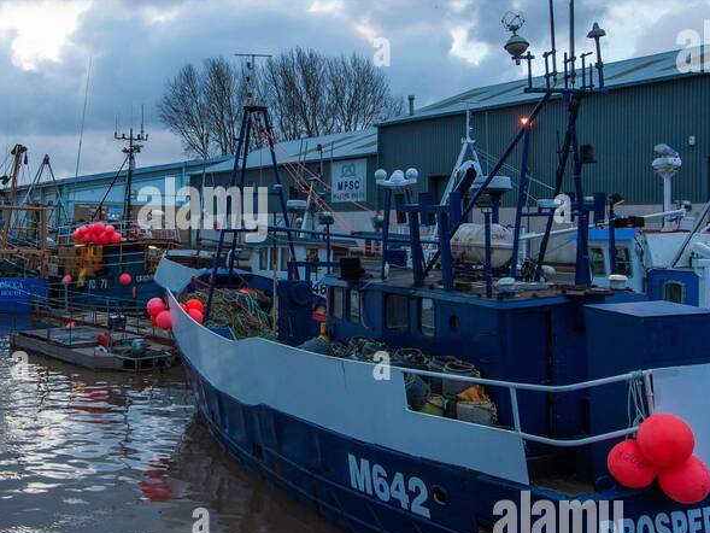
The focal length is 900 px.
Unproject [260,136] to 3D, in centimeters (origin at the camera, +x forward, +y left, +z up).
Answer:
(1886, 199, 272)

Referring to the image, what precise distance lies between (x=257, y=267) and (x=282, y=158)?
1153 inches

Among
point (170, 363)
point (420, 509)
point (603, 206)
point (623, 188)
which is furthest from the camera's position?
point (623, 188)

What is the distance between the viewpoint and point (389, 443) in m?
9.97

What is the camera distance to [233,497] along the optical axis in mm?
13561

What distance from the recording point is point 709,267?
43.0 ft

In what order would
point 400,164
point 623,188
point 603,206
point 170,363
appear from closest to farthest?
point 603,206, point 170,363, point 623,188, point 400,164

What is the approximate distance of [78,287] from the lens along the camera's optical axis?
124 ft

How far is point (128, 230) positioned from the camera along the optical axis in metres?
41.0

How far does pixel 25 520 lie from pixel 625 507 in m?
7.96

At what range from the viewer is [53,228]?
51.8 meters

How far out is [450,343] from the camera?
1080cm

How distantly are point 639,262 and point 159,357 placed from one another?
1414cm

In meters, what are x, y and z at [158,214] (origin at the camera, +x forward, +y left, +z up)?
(51.09, 11.37, 3.04)

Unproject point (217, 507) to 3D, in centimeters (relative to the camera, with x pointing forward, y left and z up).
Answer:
(1307, 202, -353)

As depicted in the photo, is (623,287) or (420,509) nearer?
(420,509)

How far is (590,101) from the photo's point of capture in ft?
104

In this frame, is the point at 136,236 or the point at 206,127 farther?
the point at 206,127

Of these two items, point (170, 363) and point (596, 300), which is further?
point (170, 363)

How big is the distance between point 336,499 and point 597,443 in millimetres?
4011

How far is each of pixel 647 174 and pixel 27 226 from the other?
35.5m

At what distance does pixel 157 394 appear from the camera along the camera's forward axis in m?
21.6

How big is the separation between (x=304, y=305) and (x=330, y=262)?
849 mm
